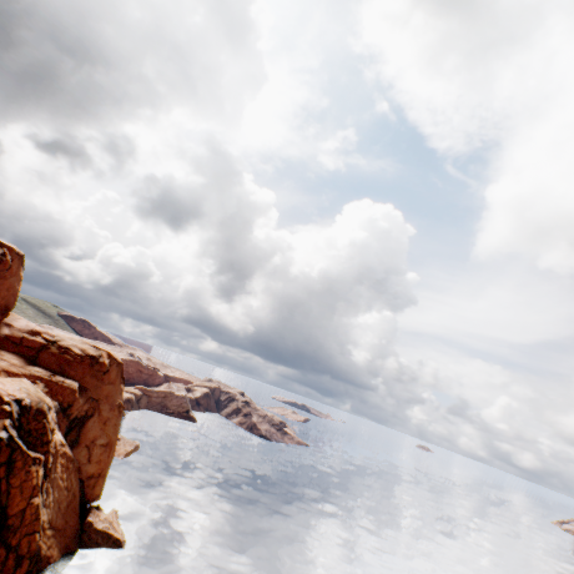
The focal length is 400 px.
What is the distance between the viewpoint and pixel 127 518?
51880mm

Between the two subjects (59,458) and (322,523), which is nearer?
(59,458)

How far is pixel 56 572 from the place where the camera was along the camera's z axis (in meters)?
36.9

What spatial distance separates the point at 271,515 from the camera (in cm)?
7076

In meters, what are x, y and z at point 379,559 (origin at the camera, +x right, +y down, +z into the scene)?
(15.92, 47.37, 68.83)

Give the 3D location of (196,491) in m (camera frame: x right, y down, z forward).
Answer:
(-16.30, 36.57, 69.89)

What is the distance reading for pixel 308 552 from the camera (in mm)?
61562

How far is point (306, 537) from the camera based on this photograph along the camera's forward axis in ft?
220

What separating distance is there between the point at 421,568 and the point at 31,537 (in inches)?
2626

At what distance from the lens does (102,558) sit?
41.7 metres

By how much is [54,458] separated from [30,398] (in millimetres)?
9606

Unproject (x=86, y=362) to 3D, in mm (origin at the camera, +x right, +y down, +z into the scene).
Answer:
(-26603, 10105, 51584)

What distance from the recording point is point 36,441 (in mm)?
34257

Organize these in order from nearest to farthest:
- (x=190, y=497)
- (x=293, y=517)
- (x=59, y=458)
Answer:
(x=59, y=458) < (x=190, y=497) < (x=293, y=517)

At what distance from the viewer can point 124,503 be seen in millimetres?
55643

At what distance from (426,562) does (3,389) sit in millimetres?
79075

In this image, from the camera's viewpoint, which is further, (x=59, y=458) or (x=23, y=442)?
(x=59, y=458)

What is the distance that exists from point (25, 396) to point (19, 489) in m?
7.69

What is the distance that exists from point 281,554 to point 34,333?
46289 millimetres

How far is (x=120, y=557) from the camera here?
4297cm

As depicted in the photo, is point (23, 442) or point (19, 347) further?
point (19, 347)

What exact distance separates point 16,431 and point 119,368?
2671cm

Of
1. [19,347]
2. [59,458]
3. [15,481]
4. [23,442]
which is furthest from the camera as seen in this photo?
[19,347]
